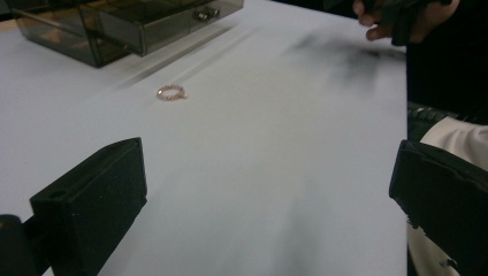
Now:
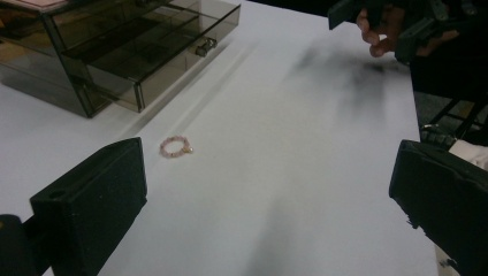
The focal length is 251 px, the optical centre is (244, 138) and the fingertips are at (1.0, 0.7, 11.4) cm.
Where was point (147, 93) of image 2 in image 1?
[150, 40]
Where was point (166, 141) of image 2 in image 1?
[163, 88]
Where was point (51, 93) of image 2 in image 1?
[68, 46]
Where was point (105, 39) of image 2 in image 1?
out of view
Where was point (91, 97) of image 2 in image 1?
[102, 49]
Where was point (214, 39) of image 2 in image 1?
[218, 10]
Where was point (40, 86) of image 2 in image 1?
[59, 39]
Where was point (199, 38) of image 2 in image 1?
[204, 5]
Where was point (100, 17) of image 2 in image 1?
out of view
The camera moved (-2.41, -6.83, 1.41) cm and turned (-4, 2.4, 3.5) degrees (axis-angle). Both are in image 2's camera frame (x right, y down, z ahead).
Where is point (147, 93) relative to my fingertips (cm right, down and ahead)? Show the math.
Match in image 1: (150, 40)
Lens distortion: small
Without the rotation = (150, 40) rotated by (4, -2.4, -3.5) degrees = (128, 24)
Parallax in y = 24 - 93 = -69 px
Pixels from centre = 24 - 138 = -114 px
Depth = (focal length * move down - pixels from centre * move ahead) / parallax = (251 * (-6.83) - (-114) * 1.41) / (-69) = (-1714.33 - (-160.74)) / (-69) = -1553.59 / (-69) = 22.5 cm
Right of the camera = (x - centre x) * depth / focal length = (147 - 244) * 22.5 / 251 = -8.7 cm
Down from the camera = (y - centre y) * depth / focal length = (93 - 138) * 22.5 / 251 = -4.0 cm
From the fingertips = (right, down, depth) - fingertips = (-8.7, -4.0, 22.5) - (1.0, 0.7, 11.4) = (-9.7, -4.7, 11.1) cm
If I closed now, would that point be between the fingertips? no
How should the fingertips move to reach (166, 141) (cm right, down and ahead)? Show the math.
Match in image 1: (163, 88)
Lens distortion: small
Without the rotation = (163, 88) rotated by (4, -2.4, -3.5) degrees = (146, 74)
Parallax in y = 74 - 141 = -67 px
Pixels from centre = 74 - 138 = -64 px
Depth = (focal length * move down - pixels from centre * move ahead) / parallax = (251 * (-6.83) - (-64) * 1.41) / (-67) = (-1714.33 - (-90.24)) / (-67) = -1624.09 / (-67) = 24.2 cm
Right of the camera = (x - centre x) * depth / focal length = (166 - 244) * 24.2 / 251 = -7.5 cm
Down from the camera = (y - centre y) * depth / focal length = (141 - 138) * 24.2 / 251 = 0.3 cm
From the fingertips = (right, down, depth) - fingertips = (-7.5, 0.3, 24.2) - (1.0, 0.7, 11.4) = (-8.5, -0.4, 12.8) cm
If I closed now, would that point be between the fingertips? no
